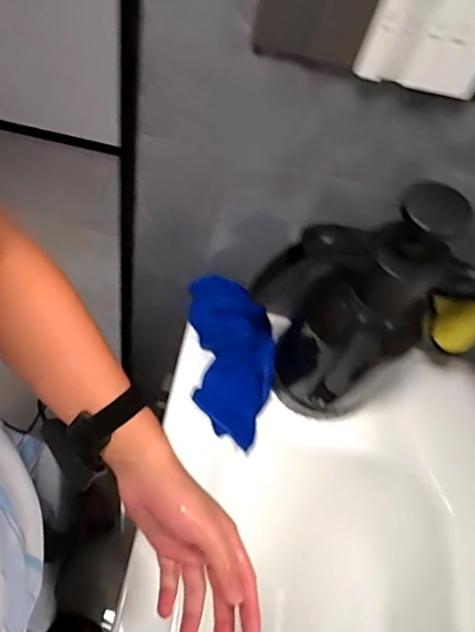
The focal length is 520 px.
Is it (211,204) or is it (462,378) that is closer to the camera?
(211,204)

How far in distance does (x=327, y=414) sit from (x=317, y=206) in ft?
0.856

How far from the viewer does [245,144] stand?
1.662 ft

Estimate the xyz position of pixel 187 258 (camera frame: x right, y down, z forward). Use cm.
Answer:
(-7.0, -7.7, 67.3)

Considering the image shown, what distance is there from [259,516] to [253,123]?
1.709 feet

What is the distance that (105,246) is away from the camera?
169.1 cm

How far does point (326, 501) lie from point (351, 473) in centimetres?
5.6

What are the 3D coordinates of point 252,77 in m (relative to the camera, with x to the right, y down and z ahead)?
(0.009, -0.208, 0.456)

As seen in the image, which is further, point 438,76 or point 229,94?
point 229,94

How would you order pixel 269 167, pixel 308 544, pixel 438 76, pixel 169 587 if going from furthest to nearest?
pixel 308 544, pixel 269 167, pixel 169 587, pixel 438 76

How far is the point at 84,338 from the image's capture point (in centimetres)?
43.8

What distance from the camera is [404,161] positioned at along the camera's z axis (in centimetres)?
49.3

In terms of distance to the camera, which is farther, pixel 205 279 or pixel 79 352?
pixel 205 279

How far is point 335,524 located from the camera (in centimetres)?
70.1

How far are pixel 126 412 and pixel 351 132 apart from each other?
0.315 m

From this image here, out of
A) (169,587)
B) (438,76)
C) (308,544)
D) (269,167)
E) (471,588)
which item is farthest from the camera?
(308,544)

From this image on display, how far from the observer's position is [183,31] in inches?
17.06

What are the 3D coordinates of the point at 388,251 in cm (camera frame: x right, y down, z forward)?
(12.4, -5.7, 47.0)

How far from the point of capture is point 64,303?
1.410 feet

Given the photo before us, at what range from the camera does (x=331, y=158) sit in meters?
0.506

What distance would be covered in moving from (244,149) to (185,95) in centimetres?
7.6

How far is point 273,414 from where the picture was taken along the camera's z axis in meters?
0.687

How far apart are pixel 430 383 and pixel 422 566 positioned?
0.223m
